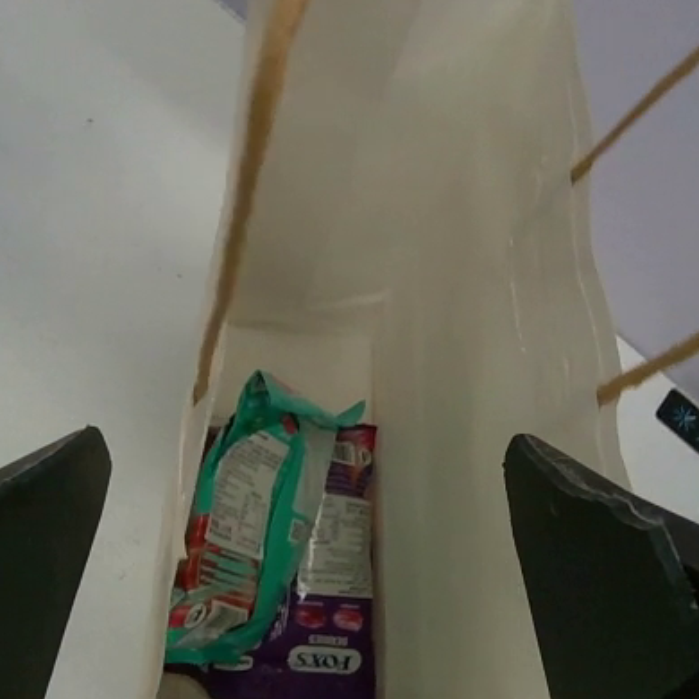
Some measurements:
Compute the lateral displacement of the bag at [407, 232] from the center of the fingertips. Answer in mm.
Answer: right 45 mm
How far past the fingertips, in the pointing direction, is the bag? Answer in mm.
Answer: 224 mm
Along the tool's pointing axis, how far past the tip is the purple packet? Answer in mm.
Answer: 48 mm
